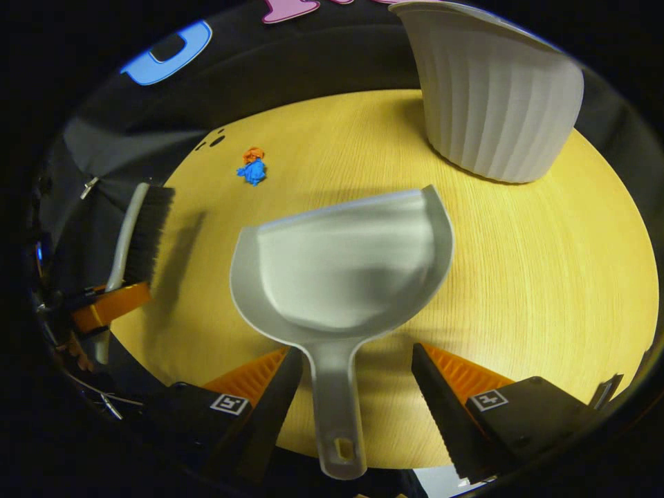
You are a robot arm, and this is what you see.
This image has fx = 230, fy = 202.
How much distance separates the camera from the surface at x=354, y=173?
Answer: 10.0 inches
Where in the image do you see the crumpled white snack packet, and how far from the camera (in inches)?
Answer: Crumpled white snack packet not visible
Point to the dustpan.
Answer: x=342, y=273
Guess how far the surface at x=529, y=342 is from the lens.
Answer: 4.6 inches
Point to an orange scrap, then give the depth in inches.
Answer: x=253, y=153, 12.5 inches
